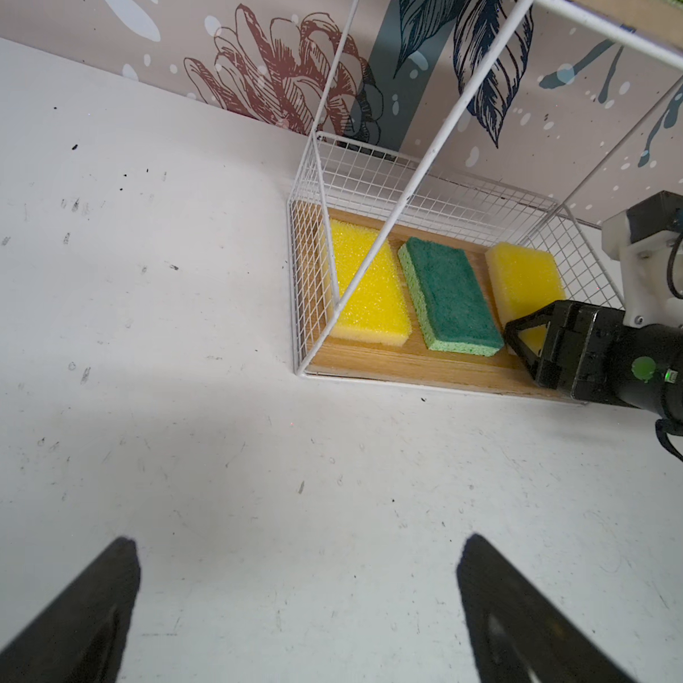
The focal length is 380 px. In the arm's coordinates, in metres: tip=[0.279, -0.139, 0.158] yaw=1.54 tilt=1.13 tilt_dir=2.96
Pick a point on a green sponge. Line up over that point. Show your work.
Green sponge: pixel (459, 328)
Going straight down, the gripper lands at: (207, 601)
Gap right in the image ≈ 0.190 m
Gap up in the image ≈ 0.189 m
Image right, in the arm's axes = (cos(yaw), sin(yaw)) = (cos(1.54), sin(1.54)) = (0.031, 1.000)
Image up, in the arm's axes = (-sin(yaw), cos(yaw)) = (-1.000, 0.031)
Move = gap right × image right + gap up × image up = 0.190 × (0.031, 1.000) + 0.189 × (-1.000, 0.031) = (-0.183, 0.196) m
Target = tip + move = (0.279, -0.139) + (-0.183, 0.196) = (0.096, 0.057) m
Distance to move = √((-0.183)² + 0.196²) = 0.268 m
Lined up to begin with (within 0.02 m)? 0.268 ≥ 0.02, so no
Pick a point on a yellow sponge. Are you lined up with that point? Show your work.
Yellow sponge: pixel (375, 321)
Going straight down, the gripper lands at: (207, 601)
Gap right in the image ≈ 0.108 m
Gap up in the image ≈ 0.178 m
Image right, in the arm's axes = (cos(yaw), sin(yaw)) = (cos(1.54), sin(1.54)) = (0.031, 1.000)
Image up, in the arm's axes = (-sin(yaw), cos(yaw)) = (-1.000, 0.031)
Move = gap right × image right + gap up × image up = 0.108 × (0.031, 1.000) + 0.178 × (-1.000, 0.031) = (-0.175, 0.114) m
Target = tip + move = (0.279, -0.139) + (-0.175, 0.114) = (0.104, -0.025) m
Distance to move = √((-0.175)² + 0.114²) = 0.209 m
Lined up (within 0.02 m)? 0.209 ≥ 0.02, so no
